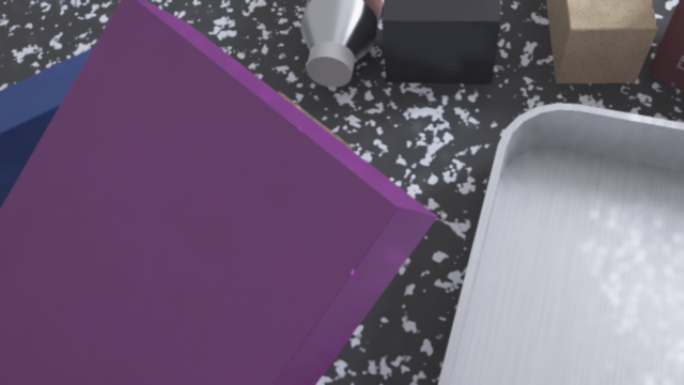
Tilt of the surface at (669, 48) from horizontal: 90 deg
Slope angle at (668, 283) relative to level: 0 deg
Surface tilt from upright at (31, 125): 1 deg
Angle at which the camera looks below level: 59 deg
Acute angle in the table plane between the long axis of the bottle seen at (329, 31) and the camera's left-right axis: 80 deg
